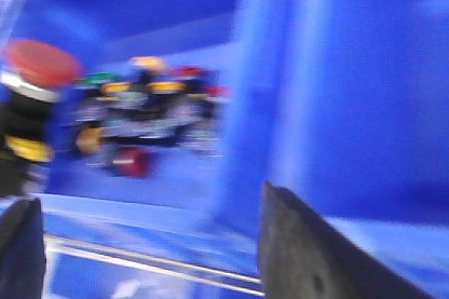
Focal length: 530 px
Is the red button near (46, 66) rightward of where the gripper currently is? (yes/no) No.
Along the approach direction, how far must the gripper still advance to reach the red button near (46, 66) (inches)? 5.5
